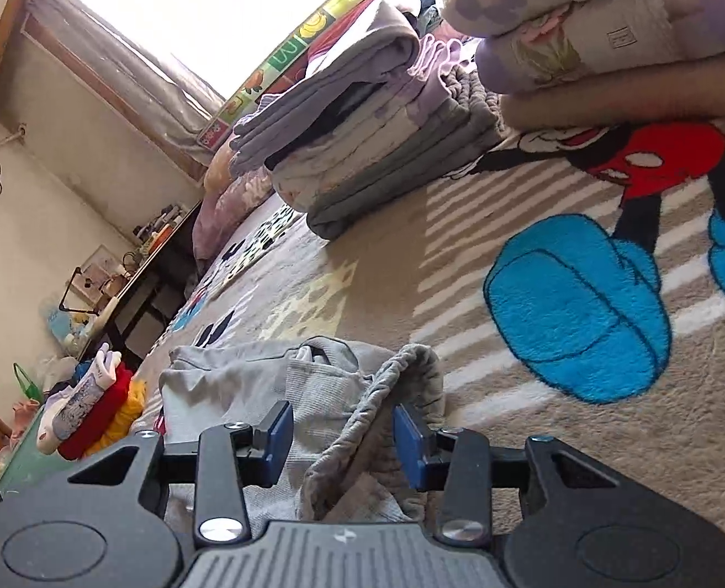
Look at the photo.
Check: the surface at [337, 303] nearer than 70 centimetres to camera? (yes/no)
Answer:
Yes
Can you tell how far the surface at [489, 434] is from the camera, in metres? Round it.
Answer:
0.15 metres
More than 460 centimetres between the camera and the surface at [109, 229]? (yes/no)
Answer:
No
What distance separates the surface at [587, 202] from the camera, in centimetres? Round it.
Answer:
19 centimetres
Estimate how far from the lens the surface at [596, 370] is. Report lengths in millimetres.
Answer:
129 millimetres
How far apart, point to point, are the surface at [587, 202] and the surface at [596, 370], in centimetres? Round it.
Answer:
11 centimetres
